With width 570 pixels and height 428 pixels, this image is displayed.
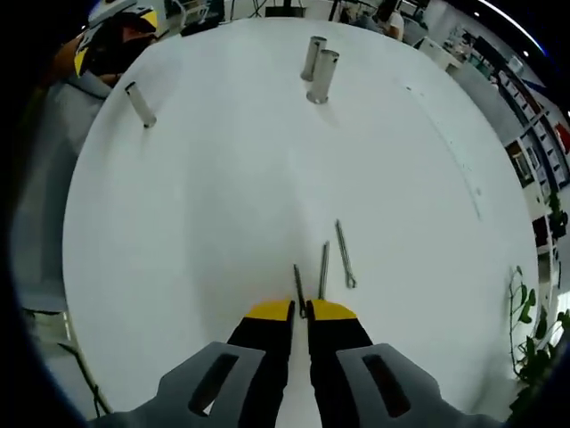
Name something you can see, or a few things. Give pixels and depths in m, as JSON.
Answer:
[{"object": "cotter pin", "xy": [299, 285], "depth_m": 0.125}]

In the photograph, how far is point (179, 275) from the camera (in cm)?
11.5

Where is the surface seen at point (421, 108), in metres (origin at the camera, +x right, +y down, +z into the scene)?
(0.220, -0.188, 0.229)

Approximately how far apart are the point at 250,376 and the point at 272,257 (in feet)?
0.289

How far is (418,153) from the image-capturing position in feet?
0.606

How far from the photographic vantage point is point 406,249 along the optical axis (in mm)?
144

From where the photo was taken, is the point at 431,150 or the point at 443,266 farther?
the point at 431,150

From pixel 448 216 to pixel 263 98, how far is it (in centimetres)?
24.9

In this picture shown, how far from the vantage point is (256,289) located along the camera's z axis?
12.1cm

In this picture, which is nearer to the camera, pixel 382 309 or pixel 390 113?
pixel 382 309

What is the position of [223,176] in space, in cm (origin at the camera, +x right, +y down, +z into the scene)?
(-5.7, -3.4, 14.4)

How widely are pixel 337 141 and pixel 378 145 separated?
0.158 ft

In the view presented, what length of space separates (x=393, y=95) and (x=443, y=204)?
0.613 feet

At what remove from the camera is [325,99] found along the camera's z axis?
0.601ft

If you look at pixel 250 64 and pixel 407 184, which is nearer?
pixel 407 184

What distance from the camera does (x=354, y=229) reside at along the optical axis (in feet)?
0.469

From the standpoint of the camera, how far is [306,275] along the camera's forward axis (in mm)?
128

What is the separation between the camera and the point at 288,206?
142mm
